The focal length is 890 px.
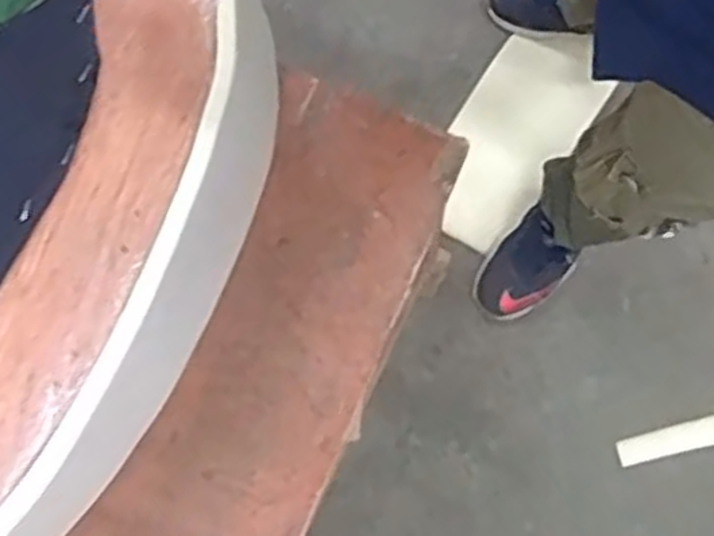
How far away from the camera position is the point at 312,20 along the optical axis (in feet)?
4.59

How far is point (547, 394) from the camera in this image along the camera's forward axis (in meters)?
1.34

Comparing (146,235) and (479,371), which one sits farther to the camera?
(479,371)

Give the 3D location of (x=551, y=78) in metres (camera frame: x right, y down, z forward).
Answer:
(0.305, -0.296, 1.358)

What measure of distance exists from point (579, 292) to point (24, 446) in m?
1.03

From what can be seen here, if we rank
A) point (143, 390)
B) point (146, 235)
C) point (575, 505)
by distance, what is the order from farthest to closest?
point (575, 505) → point (143, 390) → point (146, 235)

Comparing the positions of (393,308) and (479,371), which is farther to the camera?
(479,371)

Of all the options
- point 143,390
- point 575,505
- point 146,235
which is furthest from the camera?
point 575,505

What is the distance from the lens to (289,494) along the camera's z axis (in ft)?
1.94

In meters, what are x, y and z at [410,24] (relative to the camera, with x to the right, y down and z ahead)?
(0.087, -0.394, 1.406)

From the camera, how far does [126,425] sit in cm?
58.2

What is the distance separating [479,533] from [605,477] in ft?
0.65

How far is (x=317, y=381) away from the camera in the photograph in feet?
1.96

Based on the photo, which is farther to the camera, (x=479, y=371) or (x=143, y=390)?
(x=479, y=371)

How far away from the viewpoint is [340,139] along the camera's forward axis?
0.61 metres

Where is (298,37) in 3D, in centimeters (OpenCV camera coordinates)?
(-9.3, -36.9, 139.4)

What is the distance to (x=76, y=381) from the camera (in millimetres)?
449

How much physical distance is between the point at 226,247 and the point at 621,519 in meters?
0.93

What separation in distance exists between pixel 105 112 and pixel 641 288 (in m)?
1.06

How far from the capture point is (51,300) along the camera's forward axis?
45.2cm

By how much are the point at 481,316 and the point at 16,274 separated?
0.97m

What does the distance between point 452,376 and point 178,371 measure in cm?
80.3

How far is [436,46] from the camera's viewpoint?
55.15 inches
